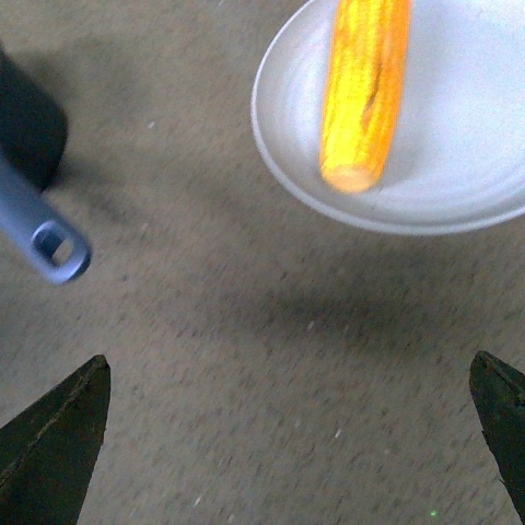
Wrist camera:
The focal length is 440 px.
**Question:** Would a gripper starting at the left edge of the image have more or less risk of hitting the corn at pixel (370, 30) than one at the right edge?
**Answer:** less

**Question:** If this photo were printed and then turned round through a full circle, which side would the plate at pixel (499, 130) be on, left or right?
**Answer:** right

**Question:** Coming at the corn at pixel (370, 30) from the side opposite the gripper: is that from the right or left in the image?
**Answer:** right

